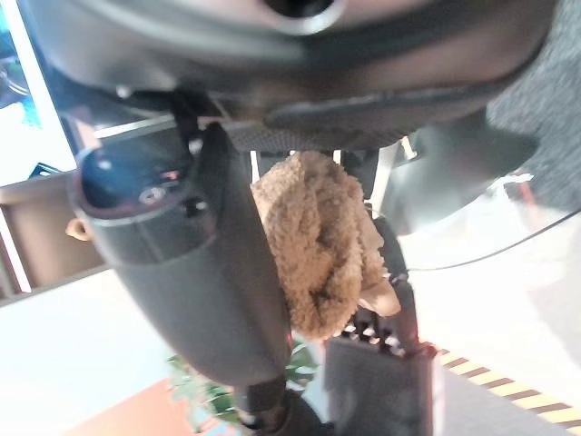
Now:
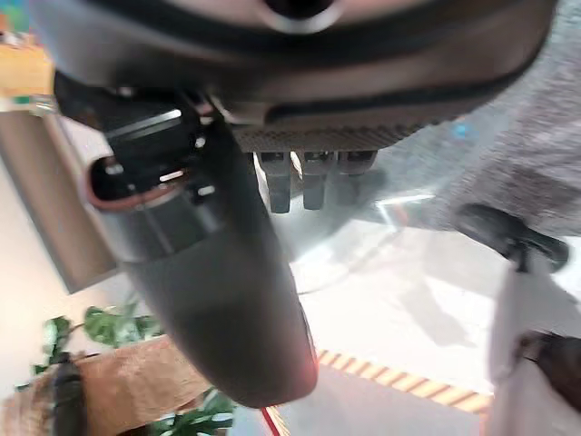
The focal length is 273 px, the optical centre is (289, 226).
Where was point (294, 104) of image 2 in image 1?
on the gripper
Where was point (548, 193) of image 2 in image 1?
out of view
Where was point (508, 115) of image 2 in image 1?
out of view
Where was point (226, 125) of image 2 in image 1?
on the gripper
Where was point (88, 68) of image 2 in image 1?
on the gripper
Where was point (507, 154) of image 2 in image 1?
out of view
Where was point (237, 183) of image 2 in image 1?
on the gripper
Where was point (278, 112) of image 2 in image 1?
on the gripper
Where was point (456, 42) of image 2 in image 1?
on the gripper
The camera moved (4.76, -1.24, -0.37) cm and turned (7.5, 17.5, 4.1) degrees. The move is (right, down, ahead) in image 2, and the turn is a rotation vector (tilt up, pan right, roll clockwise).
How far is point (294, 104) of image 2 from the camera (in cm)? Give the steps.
In image 1: it moves with the camera, so can't triangulate
Depth ~ 6.0 cm
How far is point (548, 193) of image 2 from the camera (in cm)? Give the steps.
In image 1: out of view, so can't triangulate
Depth ~ 49.3 cm
